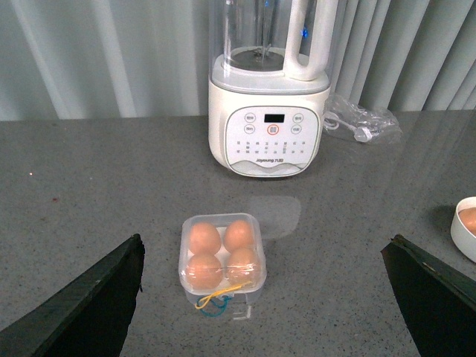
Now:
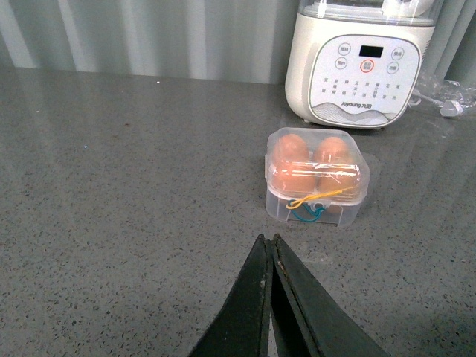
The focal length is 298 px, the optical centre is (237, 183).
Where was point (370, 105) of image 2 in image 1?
[281, 160]
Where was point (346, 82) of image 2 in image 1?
[257, 143]
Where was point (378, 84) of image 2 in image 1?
[285, 143]
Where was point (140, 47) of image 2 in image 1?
[61, 94]
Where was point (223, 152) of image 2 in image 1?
[150, 224]
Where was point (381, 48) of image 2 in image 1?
[282, 115]
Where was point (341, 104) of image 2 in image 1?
[255, 161]
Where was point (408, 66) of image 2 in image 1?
[309, 127]
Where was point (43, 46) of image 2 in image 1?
out of view
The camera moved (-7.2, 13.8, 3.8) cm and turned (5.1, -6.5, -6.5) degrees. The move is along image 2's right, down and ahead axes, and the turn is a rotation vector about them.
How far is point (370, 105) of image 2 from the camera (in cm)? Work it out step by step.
In image 1: (281, 160)
Lens distortion: small
Without the rotation = (281, 160) rotated by (-5.1, 6.5, 6.5) degrees = (317, 193)
Shift in y = 193 − 105 = 88 px
Pixels from centre = 193 − 183 = 10 px
Depth = (focal length × move down − pixels from centre × move ahead) / shift = (298 × 13.8 − 10 × 3.8) / 88 = (4112.4 − 38) / 88 = 4074.4 / 88 = 46.3 cm
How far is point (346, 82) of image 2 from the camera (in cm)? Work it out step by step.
In image 1: (257, 143)
Lens distortion: small
Without the rotation = (257, 143) rotated by (-5.1, 6.5, 6.5) degrees = (294, 174)
Shift in y = 174 − 82 = 92 px
Pixels from centre = 174 − 183 = -9 px
Depth = (focal length × move down − pixels from centre × move ahead) / shift = (298 × 13.8 − (-9) × 3.8) / 92 = (4112.4 − (-34.2)) / 92 = 4146.6 / 92 = 45.1 cm
